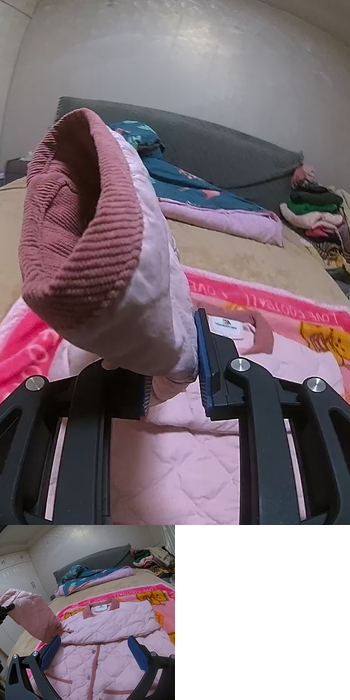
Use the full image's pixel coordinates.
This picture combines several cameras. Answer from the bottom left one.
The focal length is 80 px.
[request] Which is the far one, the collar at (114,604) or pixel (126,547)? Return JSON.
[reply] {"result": "pixel (126,547)"}
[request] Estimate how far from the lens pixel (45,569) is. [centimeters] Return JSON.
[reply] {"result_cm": 218.3}
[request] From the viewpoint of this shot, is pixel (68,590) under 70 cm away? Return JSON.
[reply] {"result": false}
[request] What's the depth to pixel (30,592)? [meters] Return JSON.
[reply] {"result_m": 2.033}
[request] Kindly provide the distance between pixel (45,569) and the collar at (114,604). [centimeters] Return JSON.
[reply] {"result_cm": 266.1}
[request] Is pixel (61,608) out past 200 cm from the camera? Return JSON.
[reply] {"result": false}
